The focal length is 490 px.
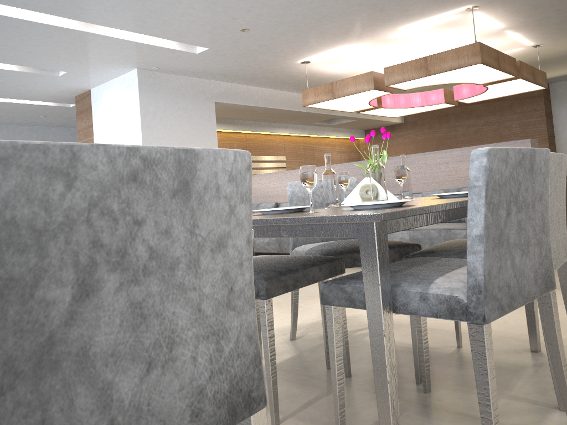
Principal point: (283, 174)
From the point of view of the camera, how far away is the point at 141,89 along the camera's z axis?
6.34m

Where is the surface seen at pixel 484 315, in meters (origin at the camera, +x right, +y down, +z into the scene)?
(0.43, 0.30, 1.04)

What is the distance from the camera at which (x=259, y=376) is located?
72 cm

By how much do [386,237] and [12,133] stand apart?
9.90 metres

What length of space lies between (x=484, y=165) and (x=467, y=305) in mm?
306

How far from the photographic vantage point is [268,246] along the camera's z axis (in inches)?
199

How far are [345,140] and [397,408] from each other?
10.8 m

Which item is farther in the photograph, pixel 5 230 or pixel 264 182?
pixel 264 182

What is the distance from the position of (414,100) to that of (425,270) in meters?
6.60

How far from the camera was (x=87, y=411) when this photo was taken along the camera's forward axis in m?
0.50

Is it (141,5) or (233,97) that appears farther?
(233,97)

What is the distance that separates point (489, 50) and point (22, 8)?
4.57m

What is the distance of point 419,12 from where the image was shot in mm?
5133

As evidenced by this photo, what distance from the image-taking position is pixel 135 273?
55cm

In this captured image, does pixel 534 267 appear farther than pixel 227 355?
Yes

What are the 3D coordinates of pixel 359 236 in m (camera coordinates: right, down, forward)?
(0.18, 0.15, 1.16)

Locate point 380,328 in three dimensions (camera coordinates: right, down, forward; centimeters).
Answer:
(22, 36, 113)

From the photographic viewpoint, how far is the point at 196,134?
6924 millimetres

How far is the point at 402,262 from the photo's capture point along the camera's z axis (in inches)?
58.3

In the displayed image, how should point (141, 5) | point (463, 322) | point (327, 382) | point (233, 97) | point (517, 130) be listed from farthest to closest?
point (517, 130), point (233, 97), point (141, 5), point (463, 322), point (327, 382)

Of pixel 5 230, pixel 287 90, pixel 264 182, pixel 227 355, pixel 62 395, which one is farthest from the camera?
pixel 287 90

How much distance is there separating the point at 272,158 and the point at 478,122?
4377 mm

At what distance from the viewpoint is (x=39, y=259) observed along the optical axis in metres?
0.47
